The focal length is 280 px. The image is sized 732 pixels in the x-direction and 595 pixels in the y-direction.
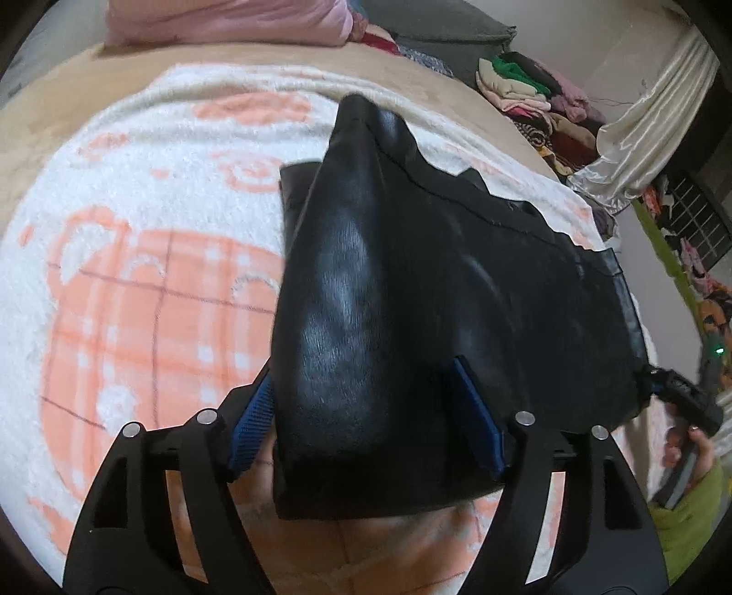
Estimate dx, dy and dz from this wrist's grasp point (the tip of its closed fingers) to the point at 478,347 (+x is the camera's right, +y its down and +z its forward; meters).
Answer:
(0.060, -0.006, 0.010)

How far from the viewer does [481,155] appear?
1.481 feet

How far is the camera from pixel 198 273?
0.458 ft

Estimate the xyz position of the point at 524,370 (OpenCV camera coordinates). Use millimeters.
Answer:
(102, 50, 156)

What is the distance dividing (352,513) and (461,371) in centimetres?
7.0

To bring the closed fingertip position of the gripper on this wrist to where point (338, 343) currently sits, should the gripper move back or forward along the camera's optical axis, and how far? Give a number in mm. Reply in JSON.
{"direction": "back", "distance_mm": 38}

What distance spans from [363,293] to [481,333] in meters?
0.080

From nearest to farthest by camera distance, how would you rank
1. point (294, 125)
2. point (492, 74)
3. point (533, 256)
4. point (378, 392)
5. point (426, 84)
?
point (378, 392), point (533, 256), point (294, 125), point (426, 84), point (492, 74)

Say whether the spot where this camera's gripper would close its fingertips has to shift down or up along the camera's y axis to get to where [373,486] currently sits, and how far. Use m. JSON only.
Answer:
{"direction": "down", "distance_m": 0.035}

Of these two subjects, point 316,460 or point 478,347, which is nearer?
point 316,460

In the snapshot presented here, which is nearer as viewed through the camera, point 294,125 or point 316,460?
point 316,460

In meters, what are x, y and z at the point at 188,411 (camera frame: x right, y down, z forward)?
(-0.080, 0.054, 0.101)

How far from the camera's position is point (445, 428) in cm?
10.3

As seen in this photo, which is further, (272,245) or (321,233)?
(272,245)

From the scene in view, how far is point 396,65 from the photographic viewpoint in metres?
0.834

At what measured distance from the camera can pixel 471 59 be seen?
1.288 meters

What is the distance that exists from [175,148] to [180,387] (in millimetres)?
202

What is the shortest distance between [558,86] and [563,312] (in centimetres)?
182.8

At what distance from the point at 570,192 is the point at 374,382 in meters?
0.858

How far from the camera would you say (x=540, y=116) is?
1157 mm

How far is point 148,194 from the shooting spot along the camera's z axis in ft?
0.492

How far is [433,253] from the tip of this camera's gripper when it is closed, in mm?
75

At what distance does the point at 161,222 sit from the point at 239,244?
0.060m

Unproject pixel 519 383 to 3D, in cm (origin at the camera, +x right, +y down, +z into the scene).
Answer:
(9.4, 5.6, 14.9)

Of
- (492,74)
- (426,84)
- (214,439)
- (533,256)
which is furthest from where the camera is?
(492,74)

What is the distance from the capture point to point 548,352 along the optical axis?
0.172m

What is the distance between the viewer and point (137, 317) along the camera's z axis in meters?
0.112
